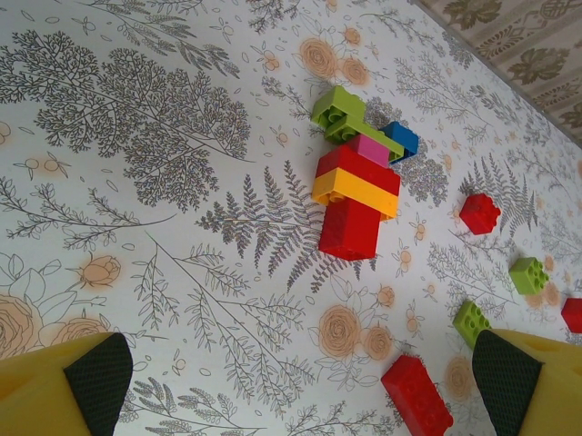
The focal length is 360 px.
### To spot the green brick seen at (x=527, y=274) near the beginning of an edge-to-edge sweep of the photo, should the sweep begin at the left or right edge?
right

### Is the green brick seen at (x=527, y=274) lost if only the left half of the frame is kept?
yes

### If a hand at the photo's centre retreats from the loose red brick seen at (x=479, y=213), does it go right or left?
left

